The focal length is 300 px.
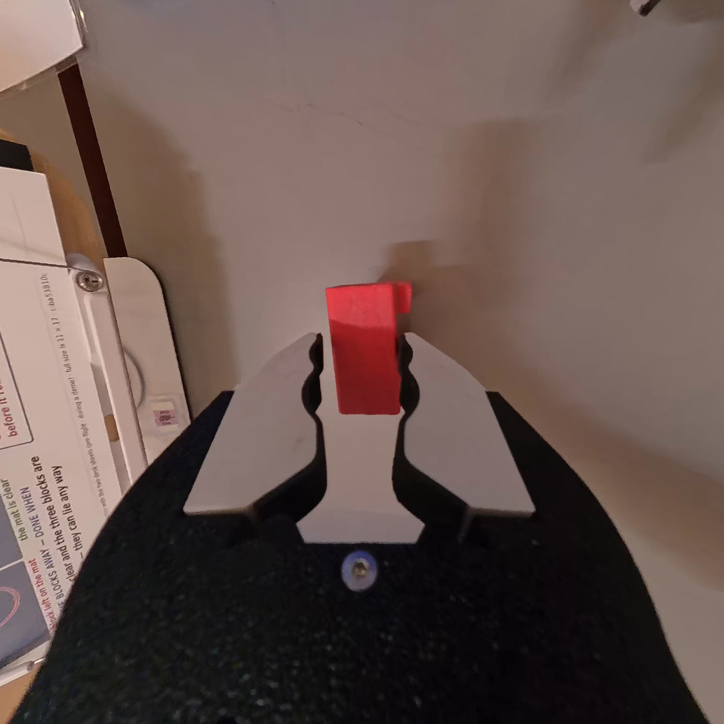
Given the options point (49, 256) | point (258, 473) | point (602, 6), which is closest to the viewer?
point (258, 473)

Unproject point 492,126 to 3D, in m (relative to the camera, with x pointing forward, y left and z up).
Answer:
(0.204, -0.088, 0.158)

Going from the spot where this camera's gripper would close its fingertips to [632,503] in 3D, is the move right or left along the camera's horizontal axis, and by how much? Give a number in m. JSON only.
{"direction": "right", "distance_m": 0.233}

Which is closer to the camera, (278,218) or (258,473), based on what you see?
(258,473)

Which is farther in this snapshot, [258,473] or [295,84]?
[295,84]

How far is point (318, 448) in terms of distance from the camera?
75 mm

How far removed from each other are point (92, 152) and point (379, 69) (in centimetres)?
24.1

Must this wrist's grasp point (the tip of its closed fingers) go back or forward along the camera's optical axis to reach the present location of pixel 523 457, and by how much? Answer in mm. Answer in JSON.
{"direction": "back", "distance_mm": 71}

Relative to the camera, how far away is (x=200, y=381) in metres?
0.30

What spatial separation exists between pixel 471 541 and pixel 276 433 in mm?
51

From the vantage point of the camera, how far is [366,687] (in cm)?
3.8

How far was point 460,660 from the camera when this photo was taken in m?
0.04

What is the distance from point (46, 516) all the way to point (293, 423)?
0.21 meters

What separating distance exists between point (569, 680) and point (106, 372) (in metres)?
0.23

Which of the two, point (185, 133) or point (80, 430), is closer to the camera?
point (80, 430)

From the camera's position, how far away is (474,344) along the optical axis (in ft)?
0.81

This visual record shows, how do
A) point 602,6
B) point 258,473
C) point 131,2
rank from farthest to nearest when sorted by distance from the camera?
1. point 131,2
2. point 602,6
3. point 258,473

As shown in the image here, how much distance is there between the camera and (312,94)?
216 mm

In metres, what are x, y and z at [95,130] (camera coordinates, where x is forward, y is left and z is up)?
(0.247, 0.216, 0.188)

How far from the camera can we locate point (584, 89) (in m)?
0.19

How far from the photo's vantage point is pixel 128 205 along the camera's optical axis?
26.0cm

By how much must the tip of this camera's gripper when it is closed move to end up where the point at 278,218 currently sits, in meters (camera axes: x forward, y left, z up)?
(0.100, 0.067, 0.105)

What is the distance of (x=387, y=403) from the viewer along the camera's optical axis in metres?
0.14

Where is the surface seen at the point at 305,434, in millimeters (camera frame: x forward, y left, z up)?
(78, 15, -19)

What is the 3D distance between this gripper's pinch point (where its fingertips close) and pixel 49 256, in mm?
169

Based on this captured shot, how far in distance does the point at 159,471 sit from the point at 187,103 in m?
0.29

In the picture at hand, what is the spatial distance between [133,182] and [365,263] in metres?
0.21
